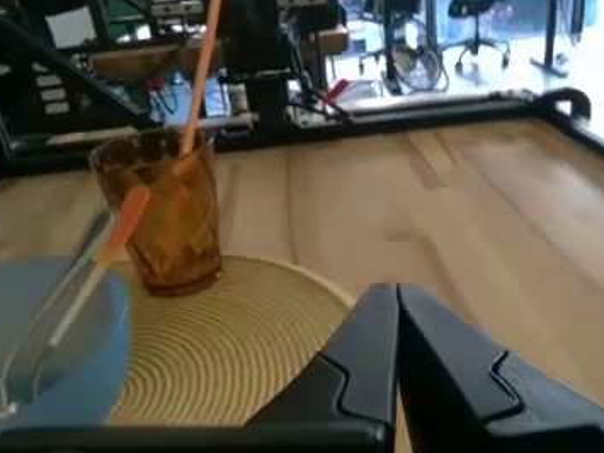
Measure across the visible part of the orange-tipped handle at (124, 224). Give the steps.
Physical size ≈ 5.8 cm
Edge pixels: (104, 266), (143, 186)
Size in the image = √((143 − 104)² + (266 − 186)²) = 89 px
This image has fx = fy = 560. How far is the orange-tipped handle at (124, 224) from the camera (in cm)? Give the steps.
Distance = focal length × physical size ÷ size in the image = 560 × 5.8 ÷ 89 = 36.5 cm
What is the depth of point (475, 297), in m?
0.396
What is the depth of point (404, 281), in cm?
42.2
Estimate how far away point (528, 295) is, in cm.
39.3
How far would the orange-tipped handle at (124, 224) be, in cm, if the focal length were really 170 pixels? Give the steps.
Distance = focal length × physical size ÷ size in the image = 170 × 5.8 ÷ 89 = 11.1 cm
